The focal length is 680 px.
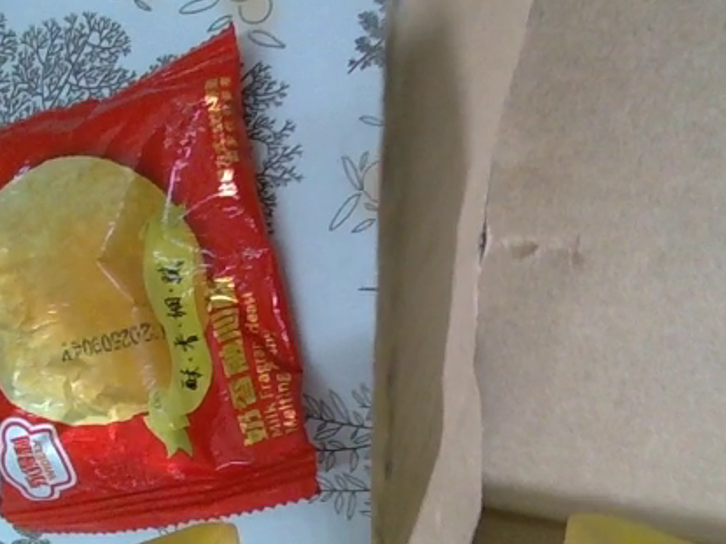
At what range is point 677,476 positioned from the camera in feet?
0.470

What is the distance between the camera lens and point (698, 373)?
14.3 cm

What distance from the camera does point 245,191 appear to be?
0.509 feet

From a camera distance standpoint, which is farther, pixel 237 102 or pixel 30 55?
pixel 30 55

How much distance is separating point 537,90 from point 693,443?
85 mm

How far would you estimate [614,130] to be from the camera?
14.8cm

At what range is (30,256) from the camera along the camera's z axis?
6.21 inches

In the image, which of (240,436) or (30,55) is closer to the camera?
(240,436)

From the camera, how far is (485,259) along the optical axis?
0.153m

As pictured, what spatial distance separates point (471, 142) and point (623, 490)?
0.084m

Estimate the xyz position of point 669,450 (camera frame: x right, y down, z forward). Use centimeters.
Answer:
(6.7, 3.9, 14.4)

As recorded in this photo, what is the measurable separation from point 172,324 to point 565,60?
0.347 feet

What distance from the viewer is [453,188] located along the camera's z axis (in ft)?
0.508

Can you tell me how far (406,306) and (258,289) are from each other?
0.112ft

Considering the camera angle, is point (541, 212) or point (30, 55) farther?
point (30, 55)

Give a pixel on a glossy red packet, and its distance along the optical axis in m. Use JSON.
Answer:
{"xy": [123, 345], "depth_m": 0.153}

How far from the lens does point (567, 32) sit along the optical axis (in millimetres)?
151

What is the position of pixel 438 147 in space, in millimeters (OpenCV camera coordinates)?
(17, -28, 156)
